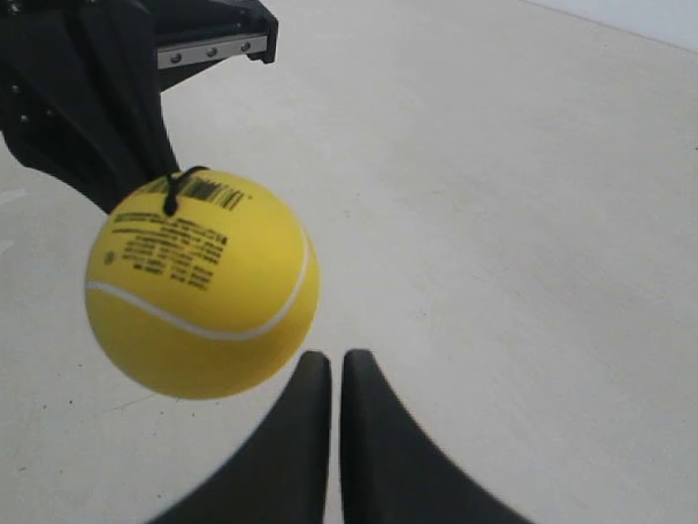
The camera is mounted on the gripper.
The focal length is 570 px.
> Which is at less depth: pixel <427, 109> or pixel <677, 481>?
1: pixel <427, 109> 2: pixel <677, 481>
2
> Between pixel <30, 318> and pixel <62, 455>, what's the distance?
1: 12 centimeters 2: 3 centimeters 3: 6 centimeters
1
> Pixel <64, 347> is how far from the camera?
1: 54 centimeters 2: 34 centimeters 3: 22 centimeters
2
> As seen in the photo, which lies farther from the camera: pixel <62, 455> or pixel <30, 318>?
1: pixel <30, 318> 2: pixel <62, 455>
1
